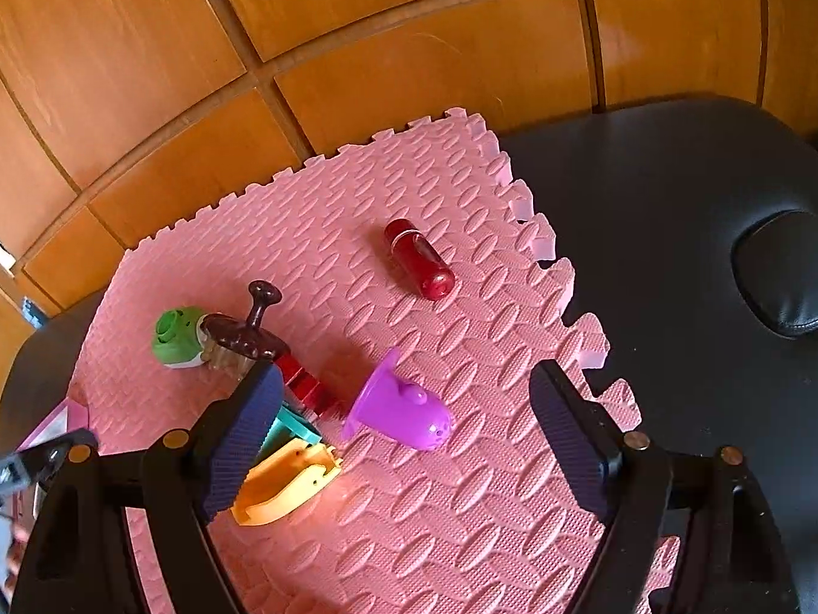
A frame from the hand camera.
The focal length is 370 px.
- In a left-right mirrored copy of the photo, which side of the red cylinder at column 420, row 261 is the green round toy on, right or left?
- right
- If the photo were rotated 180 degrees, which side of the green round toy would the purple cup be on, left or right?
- left
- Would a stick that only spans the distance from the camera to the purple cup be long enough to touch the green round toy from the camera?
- no
